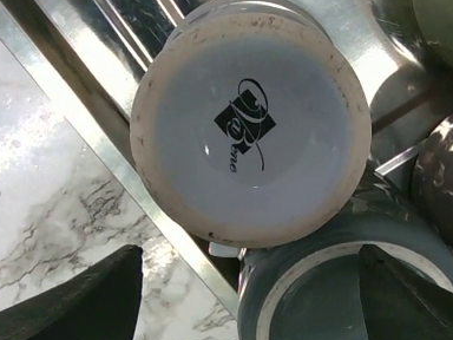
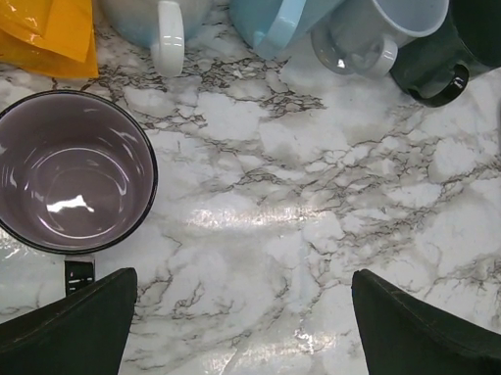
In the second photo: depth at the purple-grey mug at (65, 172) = 278 mm
